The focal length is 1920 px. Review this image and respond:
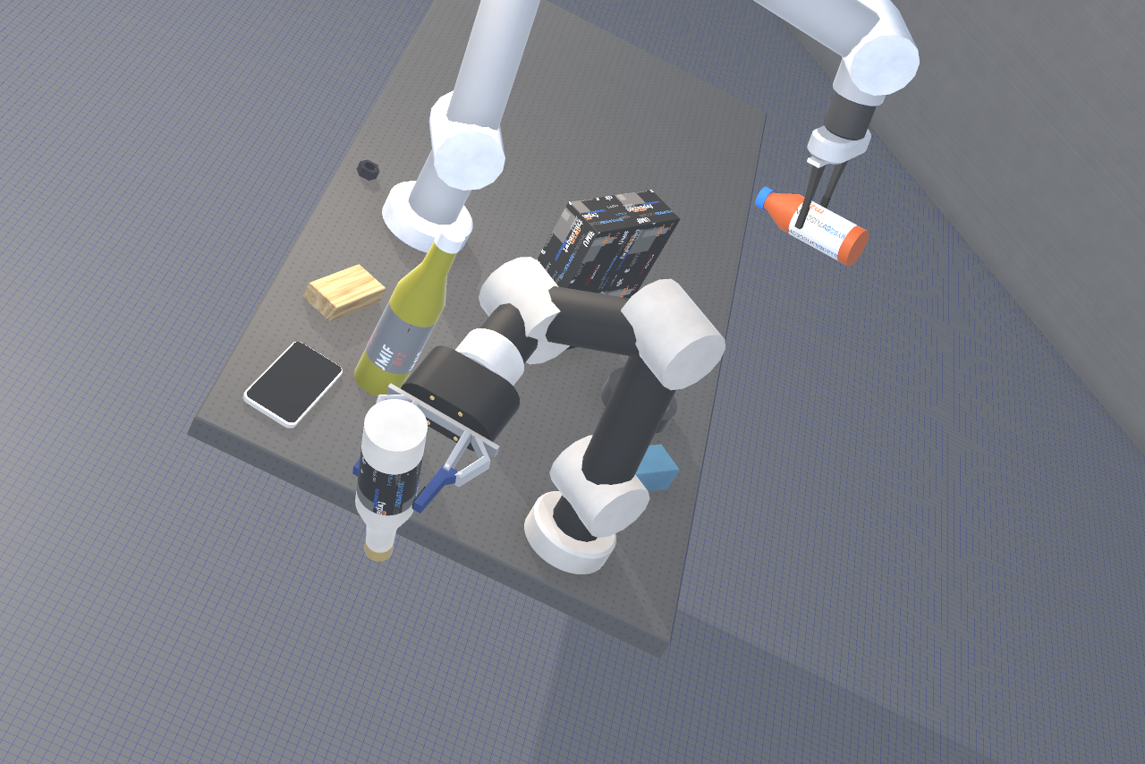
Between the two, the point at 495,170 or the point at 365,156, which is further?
the point at 365,156

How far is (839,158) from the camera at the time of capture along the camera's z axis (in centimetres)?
253.1

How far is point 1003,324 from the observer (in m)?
4.786

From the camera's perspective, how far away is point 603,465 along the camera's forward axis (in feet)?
6.868

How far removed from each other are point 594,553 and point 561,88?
1094mm

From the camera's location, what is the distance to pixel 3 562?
111.02 inches

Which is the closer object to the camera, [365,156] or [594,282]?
[594,282]

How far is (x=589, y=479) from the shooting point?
211.5 centimetres

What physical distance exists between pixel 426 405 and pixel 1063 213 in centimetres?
317.9

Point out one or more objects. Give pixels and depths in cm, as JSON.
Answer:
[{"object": "bottle", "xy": [815, 225], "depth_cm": 260.2}]

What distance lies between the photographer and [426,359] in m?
1.982

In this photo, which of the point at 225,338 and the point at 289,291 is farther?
the point at 225,338

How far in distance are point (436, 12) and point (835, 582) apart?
136.9 centimetres

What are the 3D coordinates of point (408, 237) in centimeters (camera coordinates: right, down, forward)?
(-21.5, -18.9, 250.6)

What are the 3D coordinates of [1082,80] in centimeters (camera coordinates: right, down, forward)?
(126.4, -74.8, 474.6)

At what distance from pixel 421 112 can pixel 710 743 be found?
1.165 meters

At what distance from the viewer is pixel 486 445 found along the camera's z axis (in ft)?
6.397

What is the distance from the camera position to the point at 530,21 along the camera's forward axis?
2350mm
